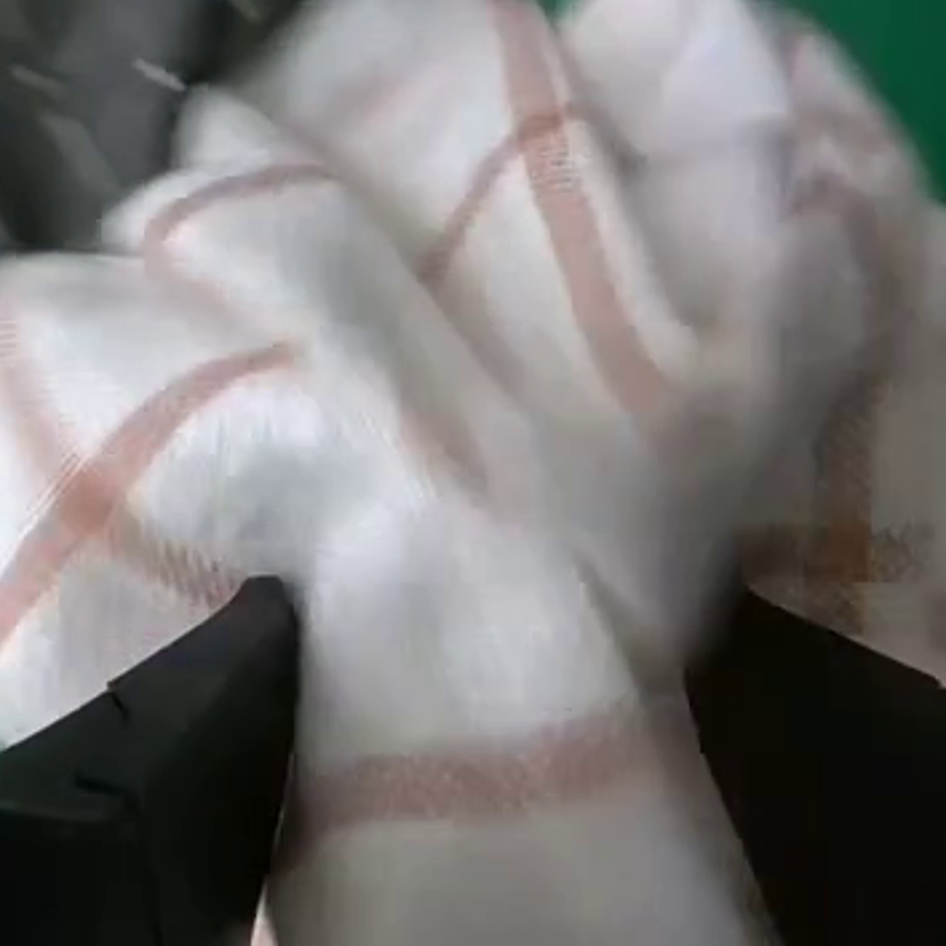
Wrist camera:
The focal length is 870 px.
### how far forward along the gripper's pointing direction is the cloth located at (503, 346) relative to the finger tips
About 14 mm

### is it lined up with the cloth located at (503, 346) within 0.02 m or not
Nope

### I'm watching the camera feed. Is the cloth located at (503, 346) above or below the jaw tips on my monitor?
Above

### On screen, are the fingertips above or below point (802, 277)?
Below

